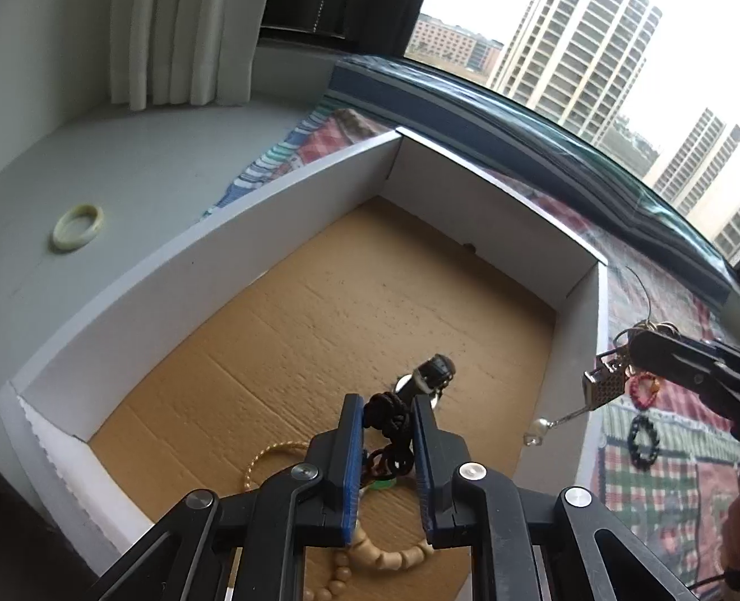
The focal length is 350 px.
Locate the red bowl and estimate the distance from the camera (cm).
I'd need a view that shows the red bowl, and this one doesn't.
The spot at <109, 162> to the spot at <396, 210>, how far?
approximately 45.3 cm
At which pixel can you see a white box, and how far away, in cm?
<163, 287>, 20.1 cm
